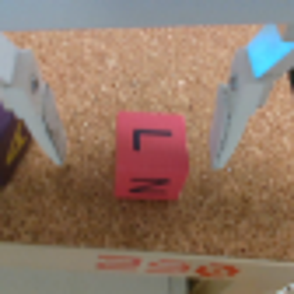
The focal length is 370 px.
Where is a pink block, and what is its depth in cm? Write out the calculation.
Position in the image: (152, 159)
Edges: (152, 113), (152, 197)
Span in the image = 197 - 113 = 84 px
Actual span ≈ 4.4 cm
Distance = focal length × actual span / span in the image = 370 × 4.4 / 84 = 19.4 cm
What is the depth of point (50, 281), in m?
0.276
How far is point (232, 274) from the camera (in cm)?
21.5
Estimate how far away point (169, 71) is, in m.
0.255
